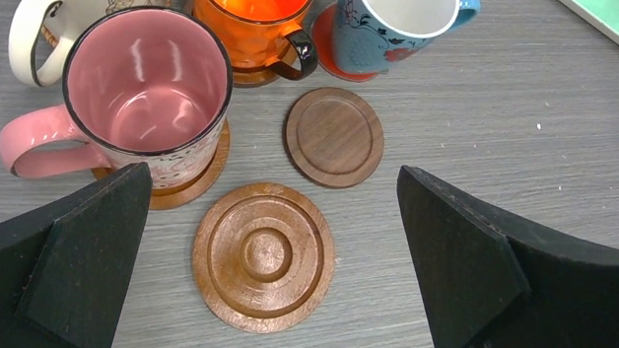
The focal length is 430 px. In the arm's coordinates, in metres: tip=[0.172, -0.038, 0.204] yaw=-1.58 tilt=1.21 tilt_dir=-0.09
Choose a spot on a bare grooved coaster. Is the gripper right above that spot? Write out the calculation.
Bare grooved coaster: at (264, 251)
Going straight down, the gripper lands at: (225, 222)
Error right in the picture ≈ 0.030 m
Error up in the picture ≈ -0.021 m
Picture right, in the arm's axes = (cos(yaw), sin(yaw)) = (cos(-1.58), sin(-1.58)) = (-0.009, -1.000)
Picture up, in the arm's axes = (-sin(yaw), cos(yaw)) = (1.000, -0.009)
Move = error right · picture right + error up · picture up = 0.030 · (-0.009, -1.000) + (-0.021) · (1.000, -0.009) = (-0.021, -0.030) m
New position = tip + move = (0.172, -0.038) + (-0.021, -0.030) = (0.151, -0.068) m
Distance to move = √((-0.021)² + (-0.030)²) = 0.037 m
Lined up (within 0.02 m)? 0.037 ≥ 0.02, so no
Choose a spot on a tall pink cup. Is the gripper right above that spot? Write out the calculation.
Tall pink cup: at (149, 66)
Going straight down, the gripper lands at: (225, 222)
Error right in the picture ≈ -0.061 m
Error up in the picture ≈ 0.096 m
Picture right, in the arm's axes = (cos(yaw), sin(yaw)) = (cos(-1.58), sin(-1.58)) = (-0.009, -1.000)
Picture up, in the arm's axes = (-sin(yaw), cos(yaw)) = (1.000, -0.009)
Move = error right · picture right + error up · picture up = -0.061 · (-0.009, -1.000) + 0.096 · (1.000, -0.009) = (0.097, 0.060) m
New position = tip + move = (0.172, -0.038) + (0.097, 0.060) = (0.269, 0.022) m
Distance to move = √(0.097² + 0.060²) = 0.114 m
Lined up (within 0.02 m)? 0.114 ≥ 0.02, so no
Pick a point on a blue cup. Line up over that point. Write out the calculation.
Blue cup: at (401, 5)
Going straight down, the gripper lands at: (225, 222)
Error right in the picture ≈ 0.132 m
Error up in the picture ≈ 0.171 m
Picture right, in the arm's axes = (cos(yaw), sin(yaw)) = (cos(-1.58), sin(-1.58)) = (-0.009, -1.000)
Picture up, in the arm's axes = (-sin(yaw), cos(yaw)) = (1.000, -0.009)
Move = error right · picture right + error up · picture up = 0.132 · (-0.009, -1.000) + 0.171 · (1.000, -0.009) = (0.170, -0.134) m
New position = tip + move = (0.172, -0.038) + (0.170, -0.134) = (0.342, -0.172) m
Distance to move = √(0.170² + (-0.134)²) = 0.216 m
Lined up before moving (within 0.02 m)? 0.216 ≥ 0.02, so no
